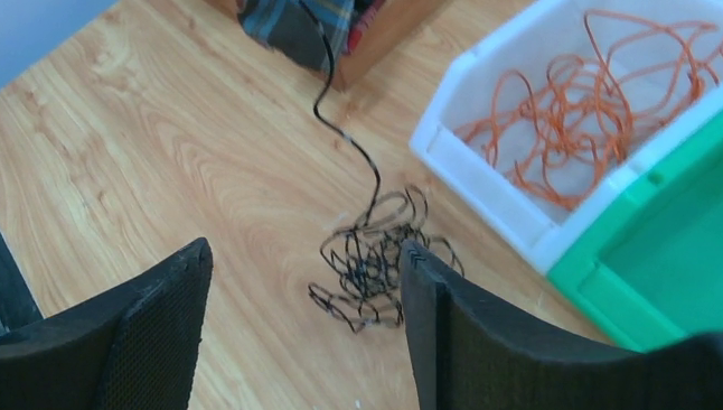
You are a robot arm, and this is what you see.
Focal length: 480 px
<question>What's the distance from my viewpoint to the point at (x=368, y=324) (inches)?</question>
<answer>12.4 in</answer>
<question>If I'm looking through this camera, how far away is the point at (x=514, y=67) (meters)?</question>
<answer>0.323 m</answer>
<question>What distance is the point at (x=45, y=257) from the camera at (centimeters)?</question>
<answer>37.7 cm</answer>
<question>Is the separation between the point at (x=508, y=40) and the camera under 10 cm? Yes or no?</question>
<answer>No</answer>
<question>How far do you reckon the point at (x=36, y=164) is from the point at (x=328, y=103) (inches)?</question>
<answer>11.1 in</answer>
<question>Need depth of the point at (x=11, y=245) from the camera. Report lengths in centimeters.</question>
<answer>38.8 cm</answer>
